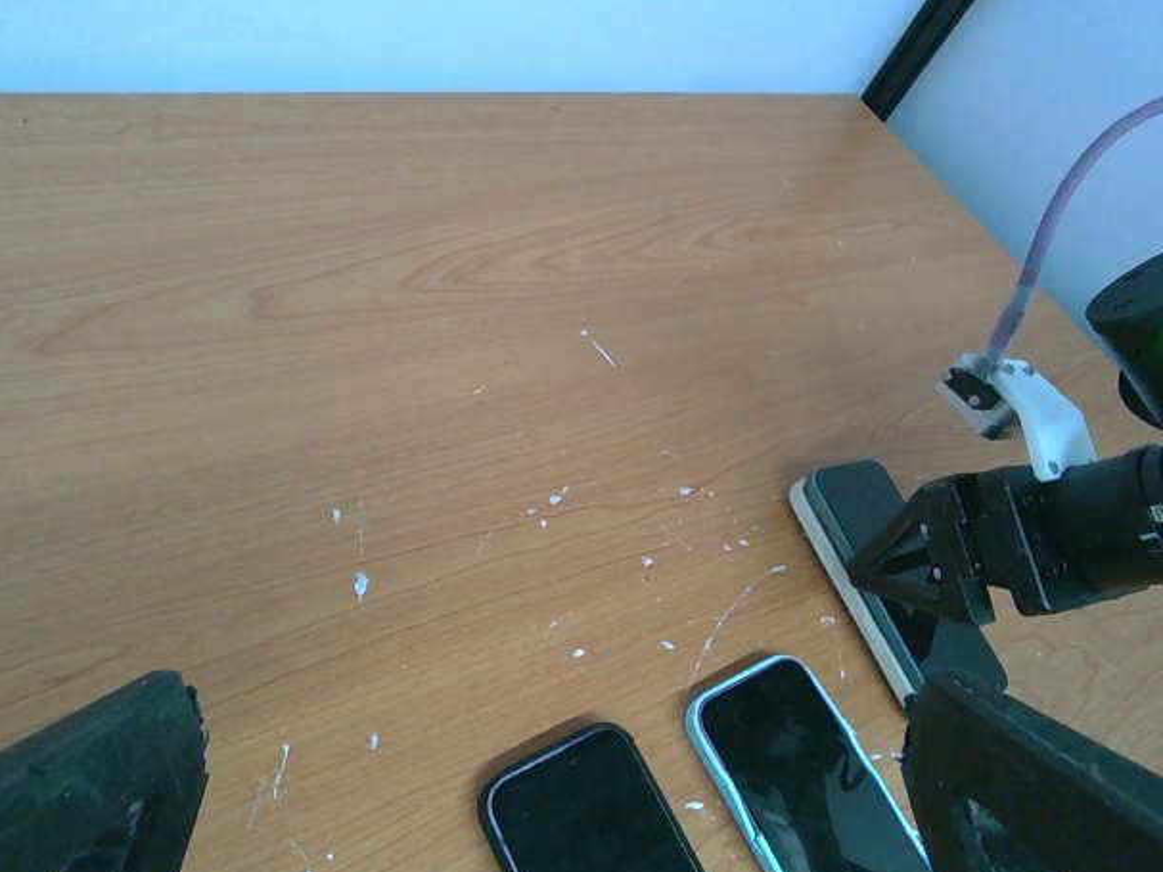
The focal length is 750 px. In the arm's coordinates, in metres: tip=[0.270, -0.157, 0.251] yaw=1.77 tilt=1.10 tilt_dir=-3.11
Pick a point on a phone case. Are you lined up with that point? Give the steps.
Phone case: at (836, 568)
Spot straight below the gripper: below the image
Gap right in the image: about 0.236 m
Gap up in the image: about 0.168 m
Image right, in the arm's axes = (cos(yaw), sin(yaw)) = (cos(1.77), sin(1.77)) = (-0.198, 0.980)
Image up, in the arm's axes = (-sin(yaw), cos(yaw)) = (-0.980, -0.198)
Move = gap right * image right + gap up * image up = 0.236 * (-0.198, 0.980) + 0.168 * (-0.980, -0.198) = (-0.211, 0.198) m
Target = tip + move = (0.270, -0.157) + (-0.211, 0.198) = (0.059, 0.041) m
Distance to move = sqrt((-0.211)^2 + 0.198^2) = 0.289 m
Lined up (within 0.02 m)? 0.289 >= 0.02, so no
